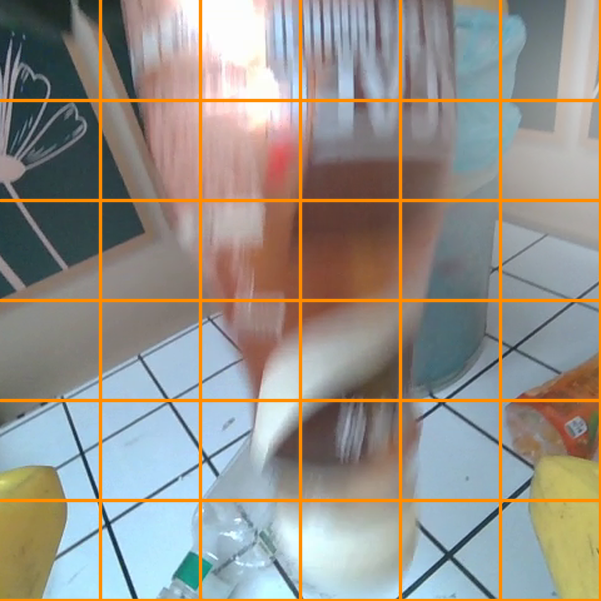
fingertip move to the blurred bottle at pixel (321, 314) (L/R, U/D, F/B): 0.4cm to the right, 3.4cm up, 0.5cm forward
